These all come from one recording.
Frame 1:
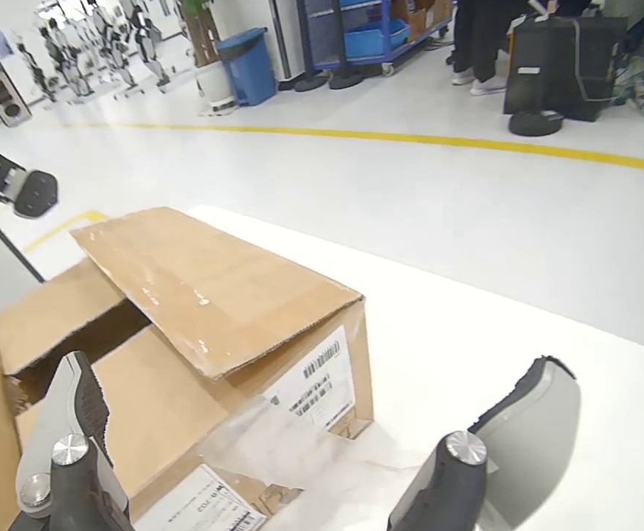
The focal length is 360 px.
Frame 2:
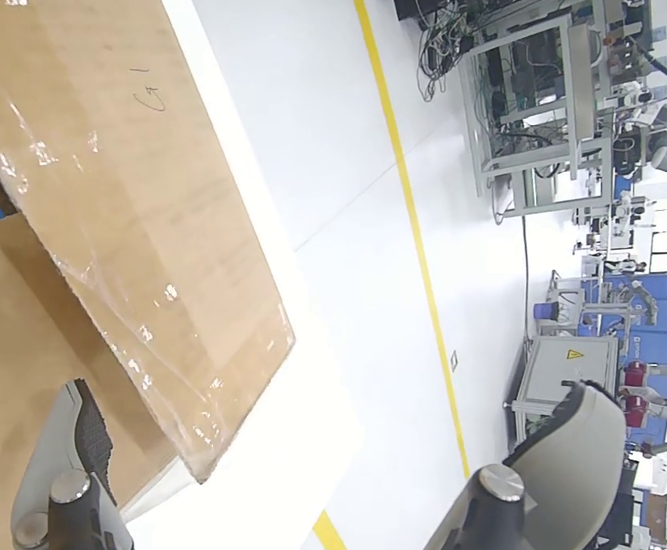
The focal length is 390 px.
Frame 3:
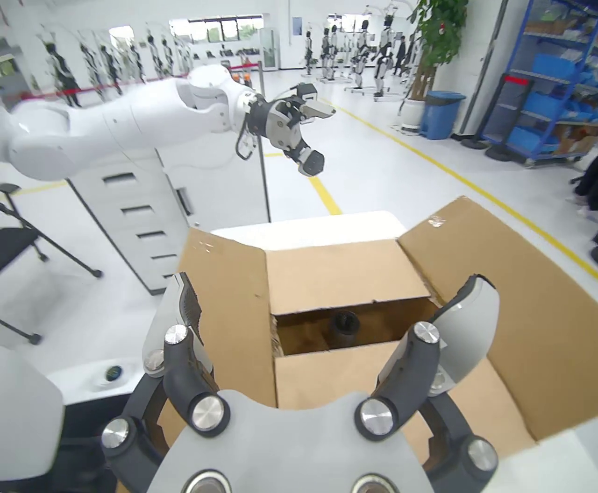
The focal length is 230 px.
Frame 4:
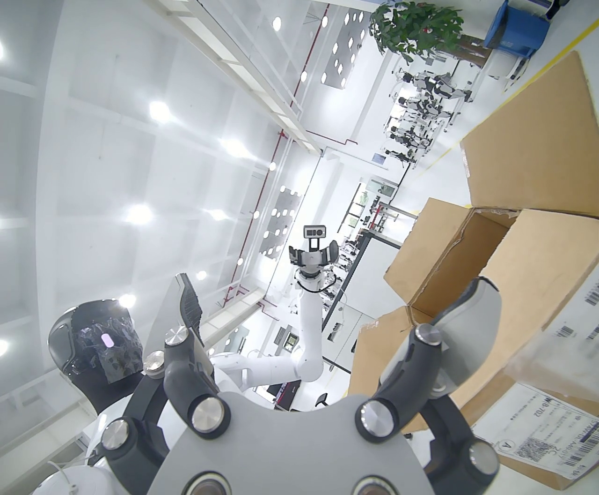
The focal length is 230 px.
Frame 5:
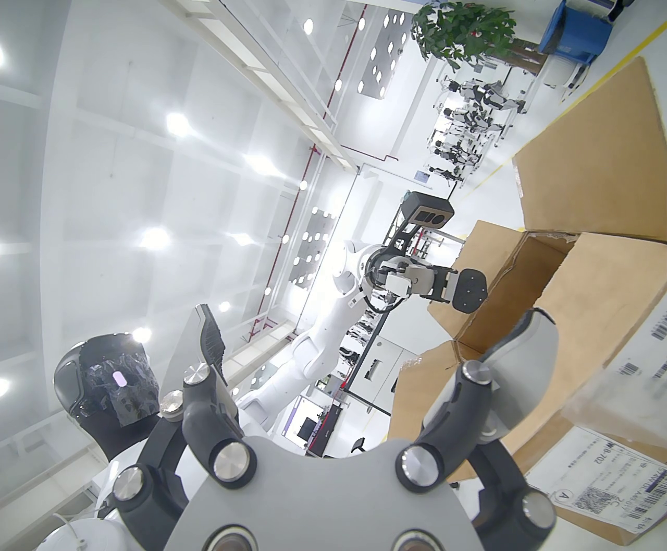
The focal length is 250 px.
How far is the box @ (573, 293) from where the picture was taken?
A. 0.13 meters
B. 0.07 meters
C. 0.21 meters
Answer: C
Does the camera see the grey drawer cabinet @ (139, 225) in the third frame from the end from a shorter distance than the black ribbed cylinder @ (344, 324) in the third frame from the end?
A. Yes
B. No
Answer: B
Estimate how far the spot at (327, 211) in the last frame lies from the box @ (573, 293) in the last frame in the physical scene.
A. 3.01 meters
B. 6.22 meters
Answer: B
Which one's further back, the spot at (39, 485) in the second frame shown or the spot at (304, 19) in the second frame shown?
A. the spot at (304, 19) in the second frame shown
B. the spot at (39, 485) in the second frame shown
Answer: A
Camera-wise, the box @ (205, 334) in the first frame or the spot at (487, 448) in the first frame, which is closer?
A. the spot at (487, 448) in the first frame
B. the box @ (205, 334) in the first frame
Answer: A
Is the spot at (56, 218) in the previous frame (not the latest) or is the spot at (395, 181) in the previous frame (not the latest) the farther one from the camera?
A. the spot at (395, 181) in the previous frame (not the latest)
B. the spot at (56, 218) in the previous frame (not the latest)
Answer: A
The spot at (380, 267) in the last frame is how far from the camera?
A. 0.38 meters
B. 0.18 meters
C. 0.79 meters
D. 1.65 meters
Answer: A
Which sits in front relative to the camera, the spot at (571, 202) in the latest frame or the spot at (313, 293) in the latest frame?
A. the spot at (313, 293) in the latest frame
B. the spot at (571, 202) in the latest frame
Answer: B
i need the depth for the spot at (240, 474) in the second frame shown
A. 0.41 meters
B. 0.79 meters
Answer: A
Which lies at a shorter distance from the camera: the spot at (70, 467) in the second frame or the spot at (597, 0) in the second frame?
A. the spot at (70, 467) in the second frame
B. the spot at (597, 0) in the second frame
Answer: A
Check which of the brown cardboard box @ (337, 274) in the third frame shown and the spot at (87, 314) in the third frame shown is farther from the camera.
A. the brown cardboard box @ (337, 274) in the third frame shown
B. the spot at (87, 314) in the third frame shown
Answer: B
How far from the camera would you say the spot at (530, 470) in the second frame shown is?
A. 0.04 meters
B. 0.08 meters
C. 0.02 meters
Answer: B
